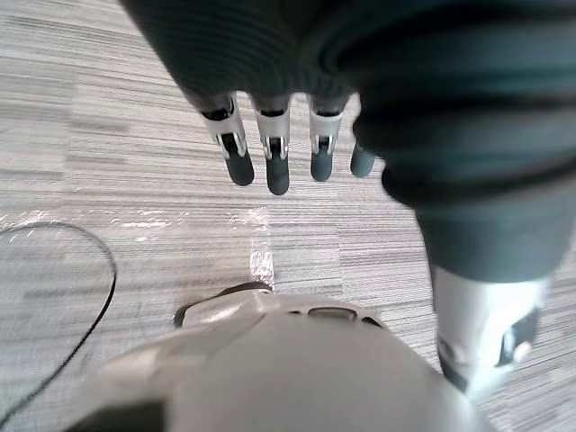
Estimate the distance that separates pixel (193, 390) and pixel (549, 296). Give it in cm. Roughly 114.1 centimeters
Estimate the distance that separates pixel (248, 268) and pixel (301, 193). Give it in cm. Roughly 20.3 centimeters
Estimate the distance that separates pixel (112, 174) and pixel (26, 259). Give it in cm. Roughly 18.6 centimeters
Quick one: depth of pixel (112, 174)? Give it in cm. Roughly 49.1 centimeters
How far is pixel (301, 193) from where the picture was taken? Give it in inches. Roughly 24.2 inches
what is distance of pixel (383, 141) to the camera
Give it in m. Roughly 0.058 meters
